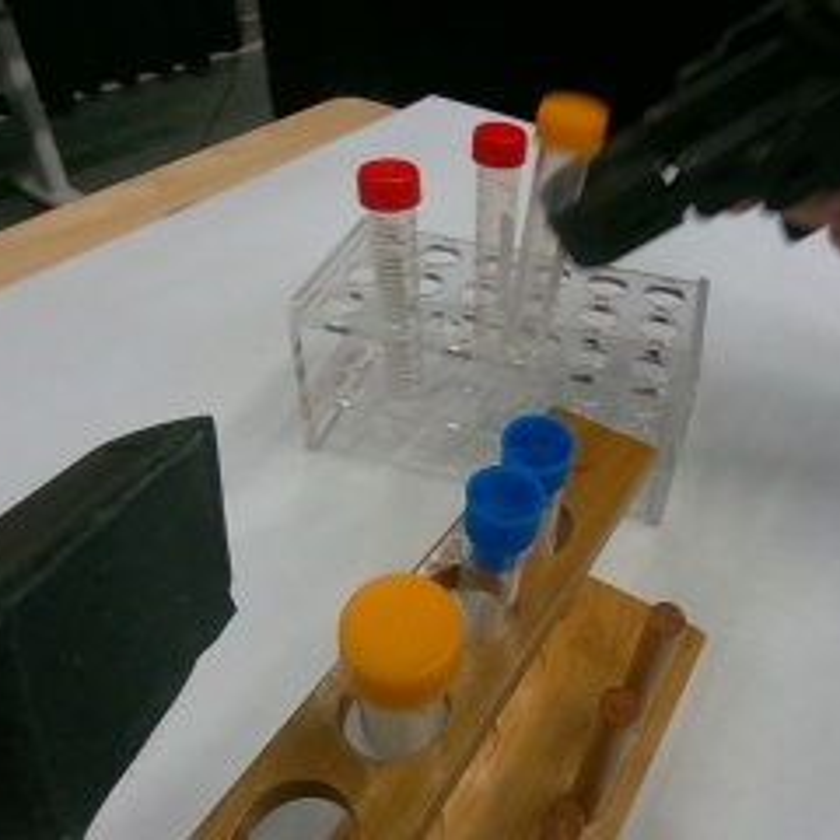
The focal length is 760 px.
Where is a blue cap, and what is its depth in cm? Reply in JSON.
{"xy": [505, 495], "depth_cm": 15.5}
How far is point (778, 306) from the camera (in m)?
0.44
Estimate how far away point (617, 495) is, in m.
0.21
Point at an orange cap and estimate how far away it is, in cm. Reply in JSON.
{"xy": [400, 614], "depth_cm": 12.7}
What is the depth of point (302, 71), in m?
1.45
